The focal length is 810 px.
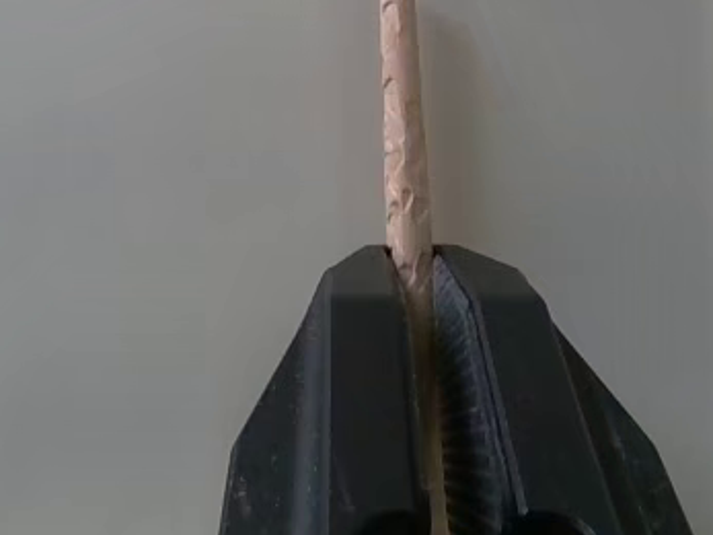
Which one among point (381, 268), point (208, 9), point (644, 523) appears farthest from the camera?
point (208, 9)

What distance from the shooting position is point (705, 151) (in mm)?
128

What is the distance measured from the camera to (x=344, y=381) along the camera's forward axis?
0.067 metres

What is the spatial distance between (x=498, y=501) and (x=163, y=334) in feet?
0.194

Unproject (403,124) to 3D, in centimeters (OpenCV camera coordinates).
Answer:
(0.6, -1.9, 10.5)

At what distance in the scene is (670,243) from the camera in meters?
0.124

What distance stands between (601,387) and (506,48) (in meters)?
0.070

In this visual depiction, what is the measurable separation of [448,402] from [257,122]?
0.055m

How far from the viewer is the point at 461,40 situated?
12.5cm

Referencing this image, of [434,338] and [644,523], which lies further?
[434,338]

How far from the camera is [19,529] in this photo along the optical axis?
103mm

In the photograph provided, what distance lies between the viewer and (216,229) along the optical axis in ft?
0.369

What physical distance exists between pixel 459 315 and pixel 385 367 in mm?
13

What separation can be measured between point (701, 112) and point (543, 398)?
0.268 ft

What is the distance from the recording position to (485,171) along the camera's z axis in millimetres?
120

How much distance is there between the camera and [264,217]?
4.46 inches

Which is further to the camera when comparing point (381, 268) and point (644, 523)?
point (381, 268)

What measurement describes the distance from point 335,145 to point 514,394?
59mm

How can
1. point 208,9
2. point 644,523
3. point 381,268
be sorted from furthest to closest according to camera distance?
point 208,9
point 381,268
point 644,523

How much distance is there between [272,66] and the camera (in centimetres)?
11.9

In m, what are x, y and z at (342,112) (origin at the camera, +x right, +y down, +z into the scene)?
(-0.002, -0.023, 0.119)

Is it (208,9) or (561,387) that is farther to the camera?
(208,9)

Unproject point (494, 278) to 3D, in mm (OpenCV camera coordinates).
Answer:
(14, 1, 82)
